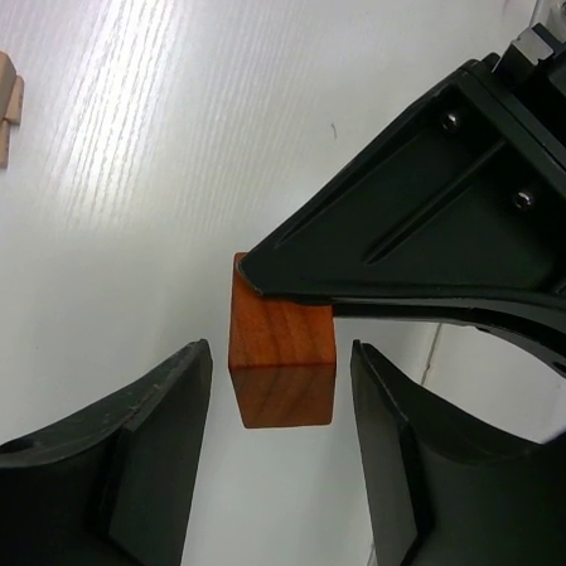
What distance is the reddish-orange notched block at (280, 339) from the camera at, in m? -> ~0.139 m
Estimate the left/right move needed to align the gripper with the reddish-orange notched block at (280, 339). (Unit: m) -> 0.001 m right
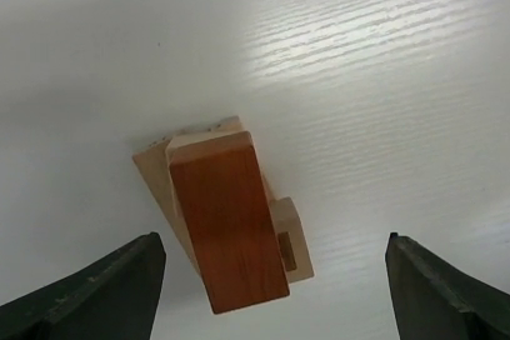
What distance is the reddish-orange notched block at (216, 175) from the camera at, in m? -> ~0.171 m
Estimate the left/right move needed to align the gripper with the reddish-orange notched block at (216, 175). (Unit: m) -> 0.020 m left
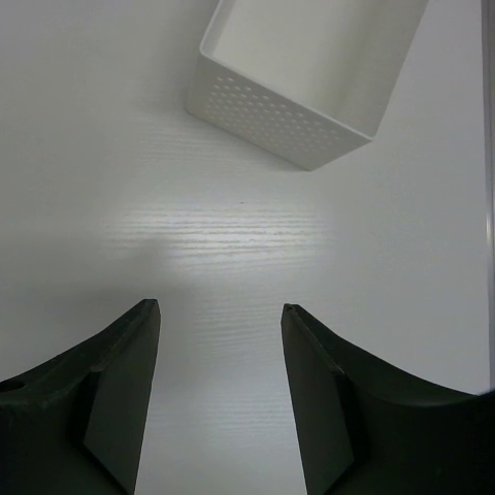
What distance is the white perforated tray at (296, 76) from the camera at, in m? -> ~0.341 m
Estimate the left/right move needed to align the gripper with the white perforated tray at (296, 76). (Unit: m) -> 0.065 m right
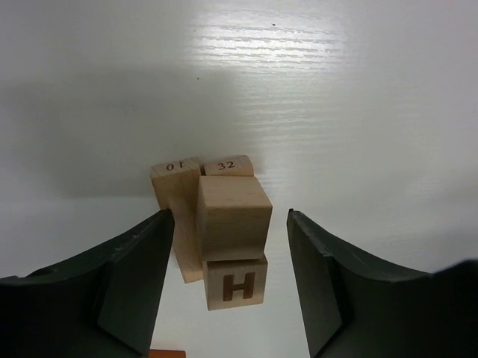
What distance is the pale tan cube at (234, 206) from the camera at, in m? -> ~0.122 m
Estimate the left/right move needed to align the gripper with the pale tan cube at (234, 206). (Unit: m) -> 0.004 m right
